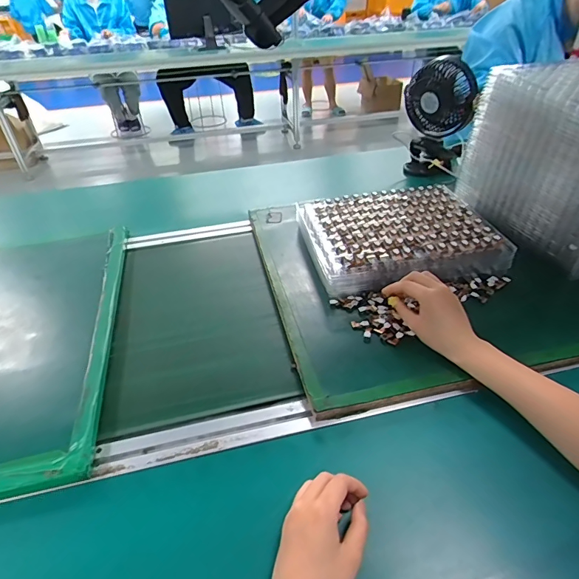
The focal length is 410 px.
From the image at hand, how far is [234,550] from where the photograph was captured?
1.220 ft

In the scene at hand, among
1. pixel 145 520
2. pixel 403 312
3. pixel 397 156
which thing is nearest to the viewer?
pixel 145 520

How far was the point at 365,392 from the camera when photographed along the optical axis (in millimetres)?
472

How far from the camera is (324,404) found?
458 mm

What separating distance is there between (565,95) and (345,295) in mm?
417

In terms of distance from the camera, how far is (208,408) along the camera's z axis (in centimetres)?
49.6

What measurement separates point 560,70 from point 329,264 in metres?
0.516

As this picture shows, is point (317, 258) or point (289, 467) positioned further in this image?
point (317, 258)

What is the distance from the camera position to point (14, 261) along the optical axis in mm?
741

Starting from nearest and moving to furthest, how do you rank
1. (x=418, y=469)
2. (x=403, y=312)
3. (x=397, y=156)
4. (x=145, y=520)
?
1. (x=145, y=520)
2. (x=418, y=469)
3. (x=403, y=312)
4. (x=397, y=156)

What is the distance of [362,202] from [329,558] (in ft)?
1.811

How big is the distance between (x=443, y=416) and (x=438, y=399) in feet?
0.065

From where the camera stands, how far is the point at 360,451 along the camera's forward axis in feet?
1.431

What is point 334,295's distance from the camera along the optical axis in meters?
0.595

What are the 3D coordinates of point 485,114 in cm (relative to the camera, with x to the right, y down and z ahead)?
(33.0, -29.4, 69.0)

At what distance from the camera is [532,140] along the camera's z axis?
609mm

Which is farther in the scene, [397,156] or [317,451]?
[397,156]

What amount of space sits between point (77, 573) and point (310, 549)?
207 mm

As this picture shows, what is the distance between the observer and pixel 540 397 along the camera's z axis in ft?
1.406

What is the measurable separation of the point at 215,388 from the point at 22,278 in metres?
0.431

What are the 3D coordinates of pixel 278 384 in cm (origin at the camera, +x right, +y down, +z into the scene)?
(-1.4, 11.8, 51.1)

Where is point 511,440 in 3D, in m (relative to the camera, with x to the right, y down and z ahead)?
(0.235, 0.160, 0.433)

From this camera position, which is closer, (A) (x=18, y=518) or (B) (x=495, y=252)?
(A) (x=18, y=518)
